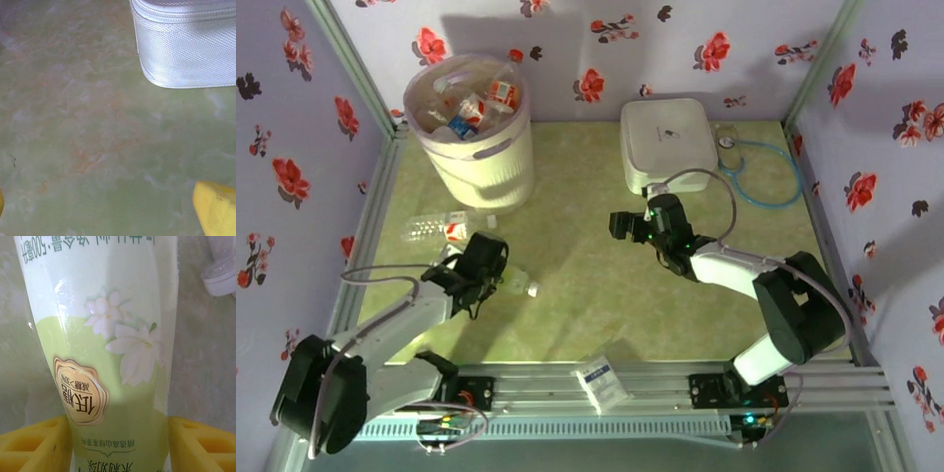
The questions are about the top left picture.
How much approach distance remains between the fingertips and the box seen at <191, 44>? 89 mm
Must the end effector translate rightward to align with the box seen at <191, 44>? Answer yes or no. Yes
